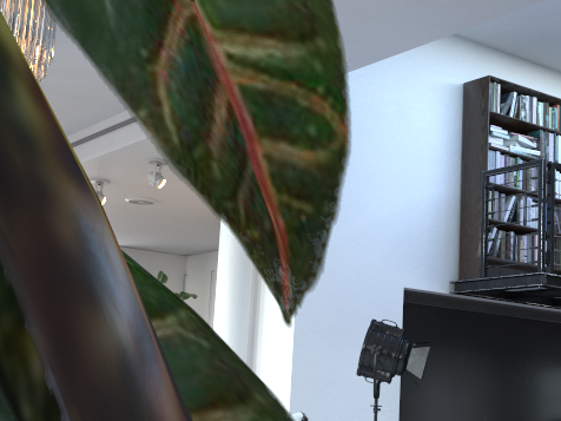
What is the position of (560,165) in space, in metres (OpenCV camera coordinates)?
(2.05, -0.33, 7.53)

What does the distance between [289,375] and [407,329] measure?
3.94 ft

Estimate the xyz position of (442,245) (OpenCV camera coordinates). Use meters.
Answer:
(1.26, 0.27, 8.02)

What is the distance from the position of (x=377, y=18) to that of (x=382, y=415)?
2.90 m

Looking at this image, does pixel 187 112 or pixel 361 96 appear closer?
pixel 187 112

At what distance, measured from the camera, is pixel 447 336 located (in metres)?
8.09

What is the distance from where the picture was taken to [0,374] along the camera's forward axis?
0.30 m

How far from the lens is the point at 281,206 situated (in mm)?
907

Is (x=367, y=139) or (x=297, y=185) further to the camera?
(x=367, y=139)

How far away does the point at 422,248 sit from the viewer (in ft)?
25.9

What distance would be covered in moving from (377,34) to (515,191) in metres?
2.30

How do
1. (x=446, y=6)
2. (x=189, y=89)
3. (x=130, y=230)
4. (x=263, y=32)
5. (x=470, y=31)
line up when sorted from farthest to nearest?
(x=130, y=230), (x=470, y=31), (x=446, y=6), (x=189, y=89), (x=263, y=32)

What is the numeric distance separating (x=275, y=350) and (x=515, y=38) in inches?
128

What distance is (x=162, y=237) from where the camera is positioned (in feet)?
43.0

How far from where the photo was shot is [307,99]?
34.2 inches

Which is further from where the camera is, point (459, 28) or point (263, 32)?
point (459, 28)

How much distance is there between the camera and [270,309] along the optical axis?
742cm

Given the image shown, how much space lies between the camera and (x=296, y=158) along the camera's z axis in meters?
0.89

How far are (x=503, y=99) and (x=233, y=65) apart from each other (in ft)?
25.3

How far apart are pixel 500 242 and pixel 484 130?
0.88 metres

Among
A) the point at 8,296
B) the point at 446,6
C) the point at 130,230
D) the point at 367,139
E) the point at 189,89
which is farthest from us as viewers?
the point at 130,230

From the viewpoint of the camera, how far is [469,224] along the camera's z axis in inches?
317

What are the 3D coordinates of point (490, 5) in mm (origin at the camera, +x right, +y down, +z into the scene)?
(1215, -1185, 5966)
